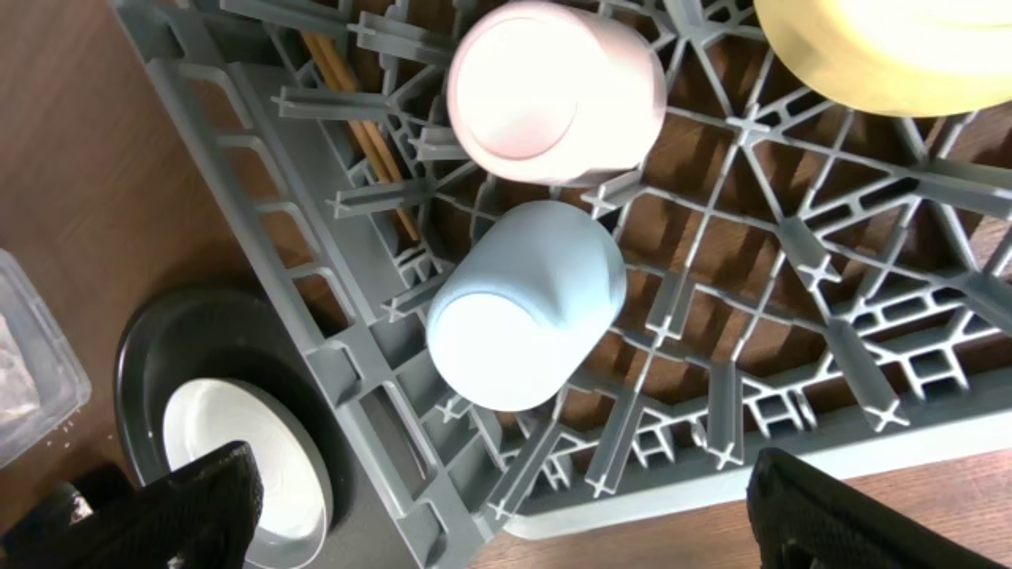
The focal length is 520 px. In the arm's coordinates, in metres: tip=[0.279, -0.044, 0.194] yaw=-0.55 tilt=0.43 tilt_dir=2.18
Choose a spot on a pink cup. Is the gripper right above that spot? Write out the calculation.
Pink cup: at (557, 76)
Going straight down, the gripper lands at: (648, 258)
Gap right in the image ≈ -0.019 m
Gap up in the image ≈ 0.080 m
Image right, in the arm's axes = (cos(yaw), sin(yaw)) = (cos(-0.55), sin(-0.55)) = (0.853, -0.523)
Image up, in the arm's axes = (-sin(yaw), cos(yaw)) = (0.523, 0.853)
Move = gap right × image right + gap up × image up = -0.019 × (0.853, -0.523) + 0.080 × (0.523, 0.853) = (0.026, 0.078) m
New position = tip + move = (0.279, -0.044) + (0.026, 0.078) = (0.305, 0.034) m
Distance to move = √(0.026² + 0.078²) = 0.082 m
Lined up (within 0.02 m)? 0.082 ≥ 0.02, so no
